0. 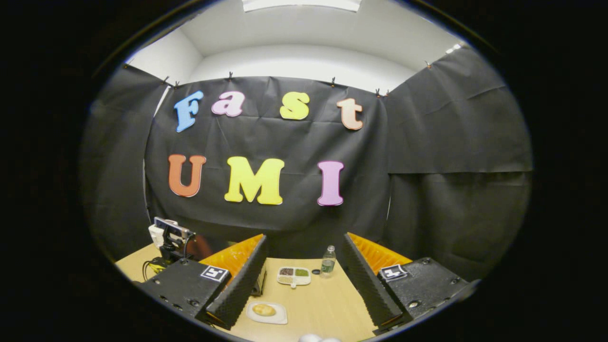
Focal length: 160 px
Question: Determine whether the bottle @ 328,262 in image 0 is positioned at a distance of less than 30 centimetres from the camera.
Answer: No

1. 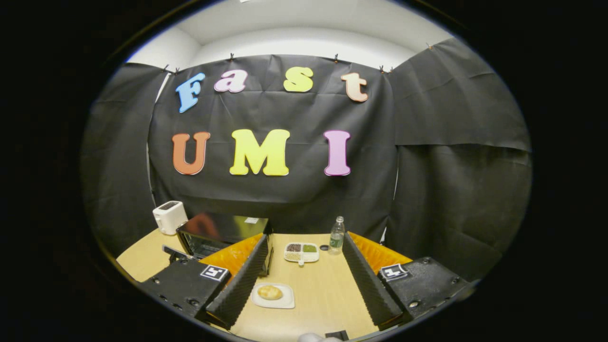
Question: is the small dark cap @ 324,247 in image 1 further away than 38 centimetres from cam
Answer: Yes

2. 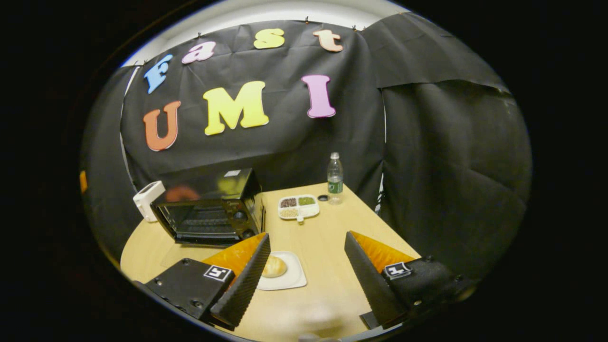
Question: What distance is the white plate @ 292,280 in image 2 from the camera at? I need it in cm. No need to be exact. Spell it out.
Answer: Thirty centimetres

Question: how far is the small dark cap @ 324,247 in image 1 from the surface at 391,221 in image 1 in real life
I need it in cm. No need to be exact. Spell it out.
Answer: Sixty centimetres

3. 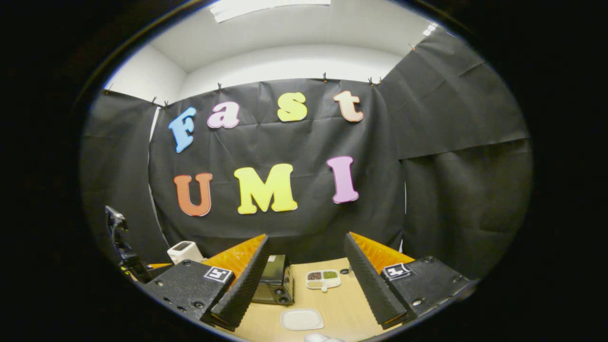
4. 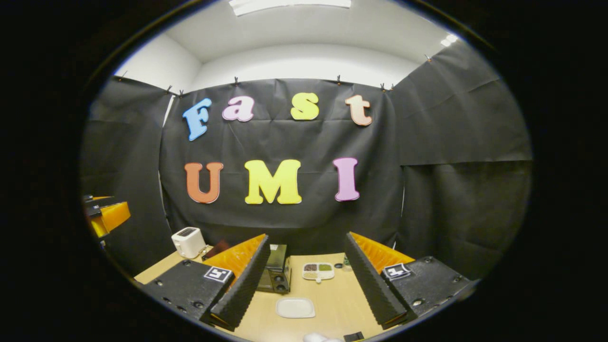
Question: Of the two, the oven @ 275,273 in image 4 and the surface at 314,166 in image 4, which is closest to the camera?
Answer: The oven @ 275,273 in image 4

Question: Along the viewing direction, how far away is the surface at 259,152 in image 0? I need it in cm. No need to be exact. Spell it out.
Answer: Eighty-five centimetres

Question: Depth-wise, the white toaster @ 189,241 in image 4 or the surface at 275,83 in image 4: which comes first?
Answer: The white toaster @ 189,241 in image 4

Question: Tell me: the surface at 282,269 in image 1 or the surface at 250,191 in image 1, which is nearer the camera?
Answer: The surface at 282,269 in image 1

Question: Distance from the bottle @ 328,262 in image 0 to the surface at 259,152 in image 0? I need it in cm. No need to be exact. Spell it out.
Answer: Seventy-six centimetres

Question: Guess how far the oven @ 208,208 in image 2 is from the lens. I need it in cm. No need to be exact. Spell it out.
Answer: Fifty-five centimetres

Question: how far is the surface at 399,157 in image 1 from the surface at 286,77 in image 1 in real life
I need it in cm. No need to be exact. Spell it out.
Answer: Ninety-seven centimetres

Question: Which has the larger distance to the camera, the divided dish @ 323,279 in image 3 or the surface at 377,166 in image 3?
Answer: The surface at 377,166 in image 3

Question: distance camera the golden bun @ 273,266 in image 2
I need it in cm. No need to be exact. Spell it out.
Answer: Thirty-three centimetres

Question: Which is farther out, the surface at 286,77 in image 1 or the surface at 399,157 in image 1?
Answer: The surface at 399,157 in image 1

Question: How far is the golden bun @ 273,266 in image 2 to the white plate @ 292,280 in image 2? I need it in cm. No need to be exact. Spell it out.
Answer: Seven centimetres

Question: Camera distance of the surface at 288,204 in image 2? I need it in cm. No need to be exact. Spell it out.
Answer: Sixty-three centimetres

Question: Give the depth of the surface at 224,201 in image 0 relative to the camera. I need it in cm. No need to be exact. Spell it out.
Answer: Seventy-nine centimetres

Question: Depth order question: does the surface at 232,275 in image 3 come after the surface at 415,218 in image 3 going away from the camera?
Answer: No

